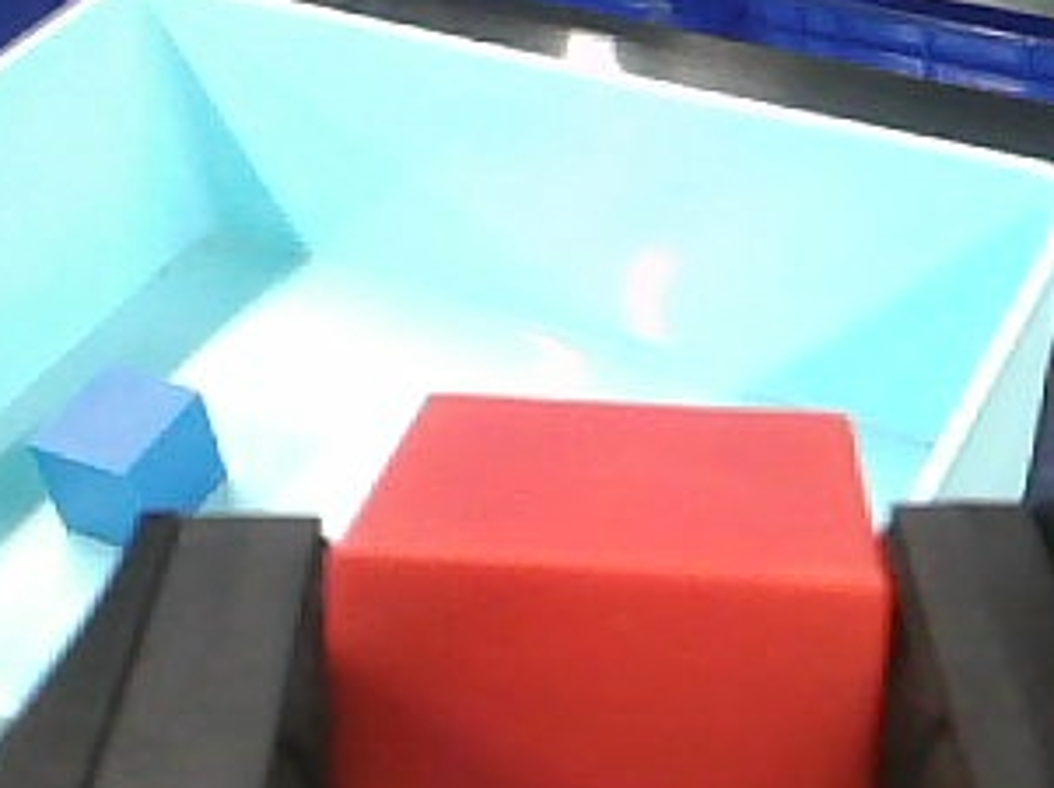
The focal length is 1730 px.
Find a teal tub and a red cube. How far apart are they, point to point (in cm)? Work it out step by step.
Teal tub: at (306, 211), depth ≈ 56.7 cm
Red cube: at (611, 611), depth ≈ 10.3 cm
Difference in the image plane ≈ 9.7 cm
Depth difference = 56.7 - 10.3 = 46.4 cm
Distance = √(difference in the image plane² + depth difference²) = √(9.7² + 46.4²) = 47.4 cm
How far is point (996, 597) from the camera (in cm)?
10.2
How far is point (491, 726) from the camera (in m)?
0.105
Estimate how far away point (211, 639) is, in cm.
9.6
